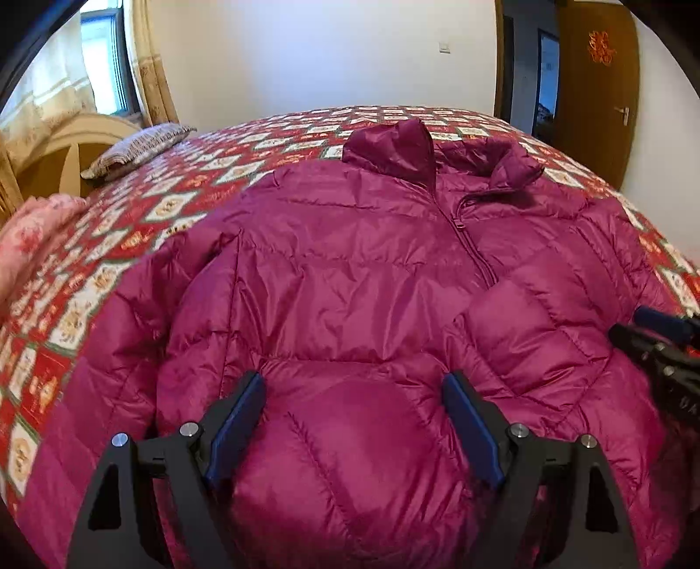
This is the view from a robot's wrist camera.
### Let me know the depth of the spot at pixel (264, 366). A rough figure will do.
approximately 12cm

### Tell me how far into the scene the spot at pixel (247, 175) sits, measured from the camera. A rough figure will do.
approximately 38cm

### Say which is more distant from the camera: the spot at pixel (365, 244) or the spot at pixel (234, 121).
the spot at pixel (234, 121)

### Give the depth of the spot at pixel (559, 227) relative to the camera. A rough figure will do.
approximately 17cm

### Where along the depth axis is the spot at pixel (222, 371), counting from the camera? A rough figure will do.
approximately 11cm

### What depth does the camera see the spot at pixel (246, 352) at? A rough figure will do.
approximately 12cm

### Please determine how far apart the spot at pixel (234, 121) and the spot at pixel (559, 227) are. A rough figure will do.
approximately 231cm

